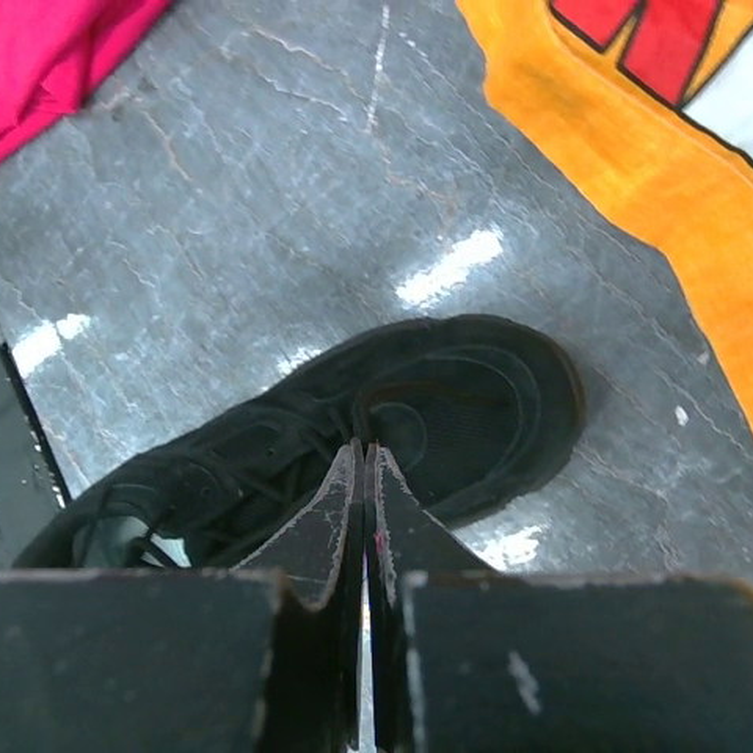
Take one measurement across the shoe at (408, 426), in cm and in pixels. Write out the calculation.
Actual size ≈ 22.5 cm
Edges: (91, 486), (582, 394)
Size in pixels = √((582 − 91)² + (486 − 394)²) = 500 px
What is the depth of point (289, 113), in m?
0.344
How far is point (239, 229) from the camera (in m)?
0.357
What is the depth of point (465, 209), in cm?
30.9
